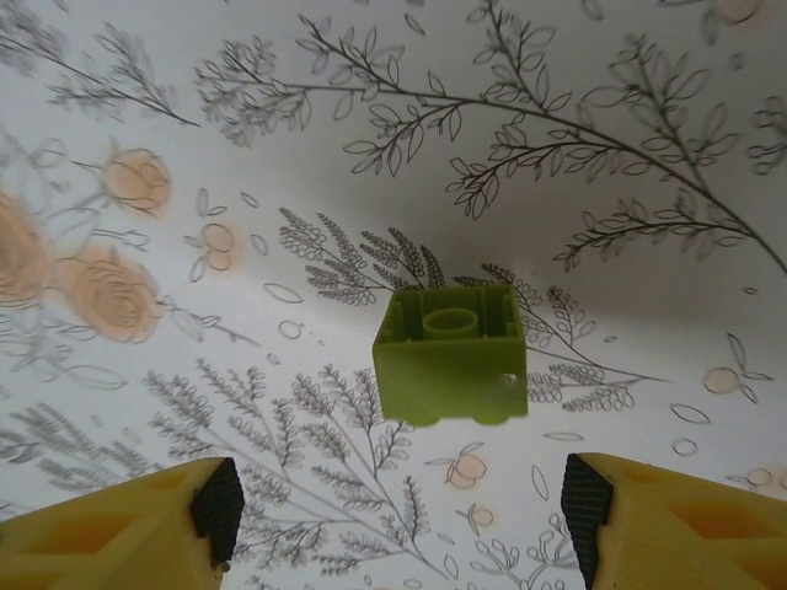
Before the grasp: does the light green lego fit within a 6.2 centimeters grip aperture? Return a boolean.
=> True
